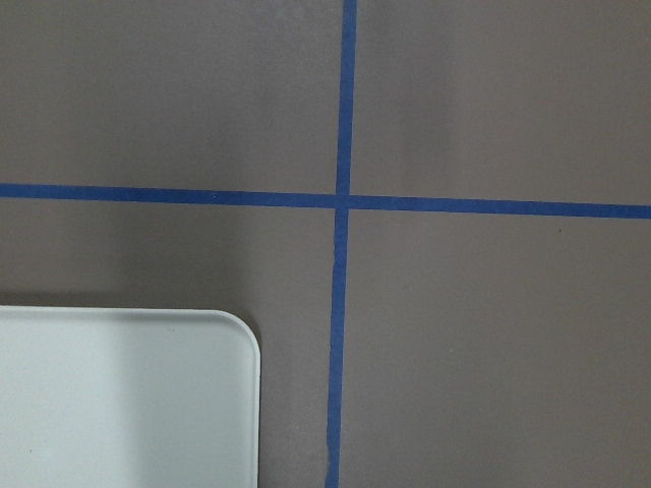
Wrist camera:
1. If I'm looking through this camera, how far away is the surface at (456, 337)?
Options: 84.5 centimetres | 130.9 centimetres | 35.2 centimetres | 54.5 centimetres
35.2 centimetres
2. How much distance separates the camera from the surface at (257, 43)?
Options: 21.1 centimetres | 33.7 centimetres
33.7 centimetres
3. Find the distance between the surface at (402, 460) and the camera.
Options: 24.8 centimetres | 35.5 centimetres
35.5 centimetres
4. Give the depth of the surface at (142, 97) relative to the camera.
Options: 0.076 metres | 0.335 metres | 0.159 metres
0.335 metres
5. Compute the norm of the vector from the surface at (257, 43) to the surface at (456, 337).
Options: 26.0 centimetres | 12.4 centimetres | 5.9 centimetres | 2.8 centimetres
26.0 centimetres
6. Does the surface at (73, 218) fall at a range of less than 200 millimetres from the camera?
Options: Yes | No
No
